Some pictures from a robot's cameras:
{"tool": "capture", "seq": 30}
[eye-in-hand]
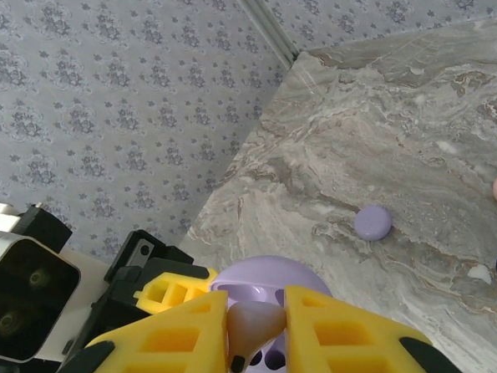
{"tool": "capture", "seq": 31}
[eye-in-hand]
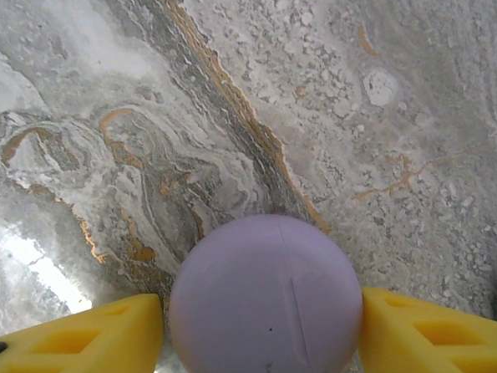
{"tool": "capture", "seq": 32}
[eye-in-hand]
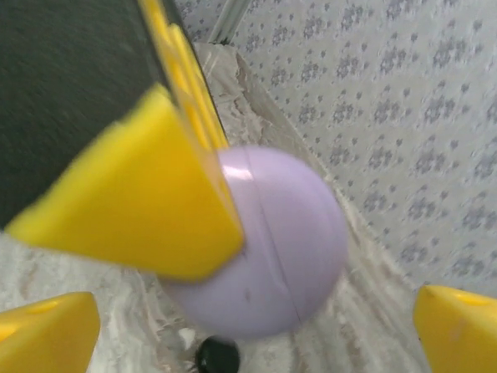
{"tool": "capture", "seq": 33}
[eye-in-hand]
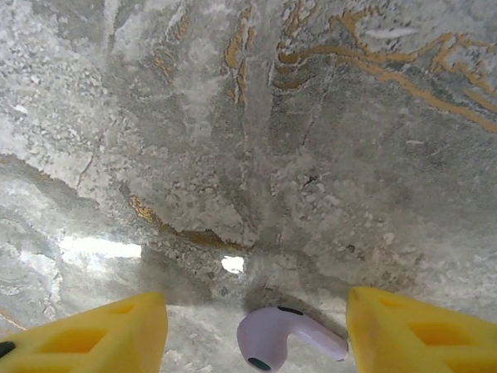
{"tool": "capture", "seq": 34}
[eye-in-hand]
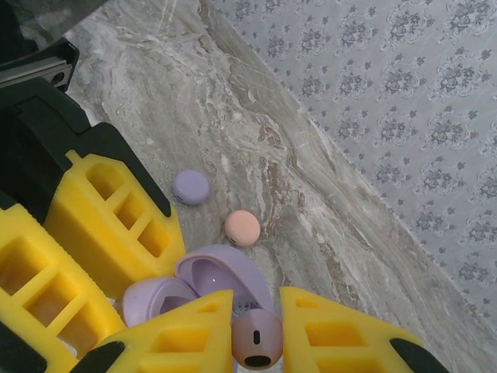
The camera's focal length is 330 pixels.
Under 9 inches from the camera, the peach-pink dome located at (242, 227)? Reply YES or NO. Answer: NO
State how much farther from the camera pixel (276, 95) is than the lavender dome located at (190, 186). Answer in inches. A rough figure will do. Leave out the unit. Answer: 9
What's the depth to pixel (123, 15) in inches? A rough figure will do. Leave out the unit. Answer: 22
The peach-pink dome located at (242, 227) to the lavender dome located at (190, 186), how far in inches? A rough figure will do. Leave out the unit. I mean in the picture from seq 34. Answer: 3
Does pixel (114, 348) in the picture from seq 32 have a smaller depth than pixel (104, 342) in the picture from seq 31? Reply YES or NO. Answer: NO
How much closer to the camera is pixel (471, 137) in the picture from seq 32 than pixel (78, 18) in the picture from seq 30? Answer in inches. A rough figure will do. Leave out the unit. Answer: 3
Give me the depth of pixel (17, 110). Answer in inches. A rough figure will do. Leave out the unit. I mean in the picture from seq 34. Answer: 4
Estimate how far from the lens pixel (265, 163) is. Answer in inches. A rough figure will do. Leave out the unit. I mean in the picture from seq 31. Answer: 4
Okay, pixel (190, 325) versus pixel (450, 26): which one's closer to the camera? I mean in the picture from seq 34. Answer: pixel (190, 325)
